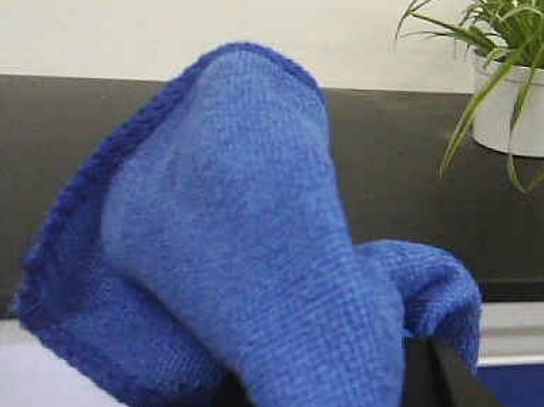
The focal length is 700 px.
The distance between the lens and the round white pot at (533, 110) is 953 mm.
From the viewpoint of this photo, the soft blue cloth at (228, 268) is 103 mm away.
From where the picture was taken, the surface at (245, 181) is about 107 mm away.
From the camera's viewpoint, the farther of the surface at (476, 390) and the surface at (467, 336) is the surface at (467, 336).
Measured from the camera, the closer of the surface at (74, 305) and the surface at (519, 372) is the surface at (74, 305).
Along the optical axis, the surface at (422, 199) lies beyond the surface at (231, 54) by 716 mm.
